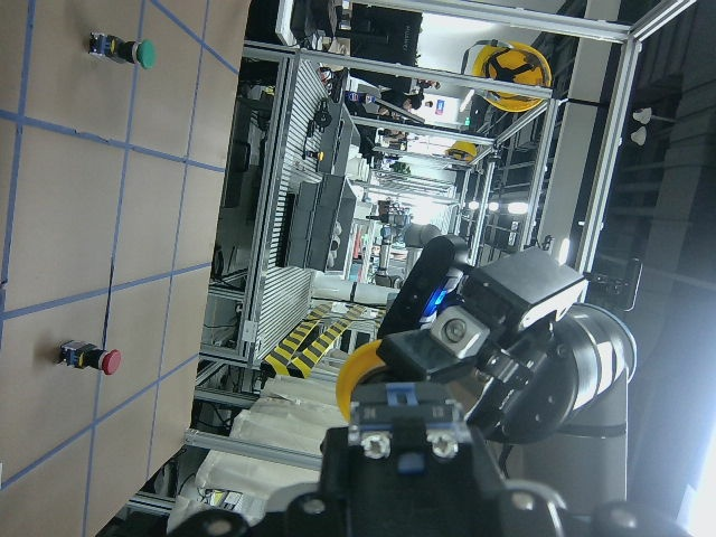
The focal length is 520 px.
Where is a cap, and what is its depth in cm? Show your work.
Position in the image: (145, 50)
Endpoints: (145, 40), (145, 68)
Size in pixels = 68 - 40 = 28 px
Actual size: about 3.6 cm
Distance = focal length * actual size / size in pixels = 520 * 3.6 / 28 = 66.9 cm
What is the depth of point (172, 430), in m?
1.284
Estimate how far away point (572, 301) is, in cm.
24.3
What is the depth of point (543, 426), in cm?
26.8
